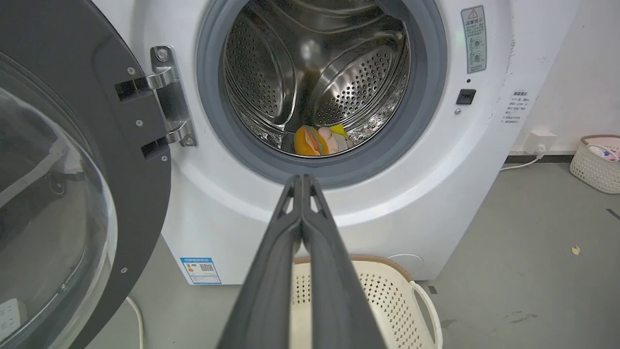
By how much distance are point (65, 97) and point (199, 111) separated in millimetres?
153

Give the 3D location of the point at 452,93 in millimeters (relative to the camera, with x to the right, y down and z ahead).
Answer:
(210, -108, 331)

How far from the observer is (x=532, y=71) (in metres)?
0.294

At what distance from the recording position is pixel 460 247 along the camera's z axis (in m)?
0.691

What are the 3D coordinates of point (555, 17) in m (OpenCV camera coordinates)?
(0.299, -0.181, 0.258)

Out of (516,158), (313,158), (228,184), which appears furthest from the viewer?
(516,158)

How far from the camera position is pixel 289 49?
0.639m

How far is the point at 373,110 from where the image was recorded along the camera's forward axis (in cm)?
72.3

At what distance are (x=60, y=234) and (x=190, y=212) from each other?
19.3 centimetres

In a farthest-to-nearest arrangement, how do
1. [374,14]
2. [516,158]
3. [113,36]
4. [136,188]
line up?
[516,158], [374,14], [136,188], [113,36]

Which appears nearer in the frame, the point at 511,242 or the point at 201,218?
the point at 201,218

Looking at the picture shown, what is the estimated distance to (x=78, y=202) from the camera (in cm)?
24.3

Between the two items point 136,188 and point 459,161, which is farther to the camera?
point 459,161

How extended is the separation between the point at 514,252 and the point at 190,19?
37.54 inches

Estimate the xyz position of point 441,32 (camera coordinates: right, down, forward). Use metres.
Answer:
(0.168, -0.170, 0.285)

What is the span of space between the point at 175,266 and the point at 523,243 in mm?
1029

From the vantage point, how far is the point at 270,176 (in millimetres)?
410

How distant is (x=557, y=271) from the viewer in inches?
24.21

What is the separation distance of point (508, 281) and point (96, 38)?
93.5 cm

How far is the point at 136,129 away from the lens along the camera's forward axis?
273mm

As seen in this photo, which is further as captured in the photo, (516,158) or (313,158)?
(516,158)

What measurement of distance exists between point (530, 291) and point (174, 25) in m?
0.938

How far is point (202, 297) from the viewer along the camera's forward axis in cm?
57.6
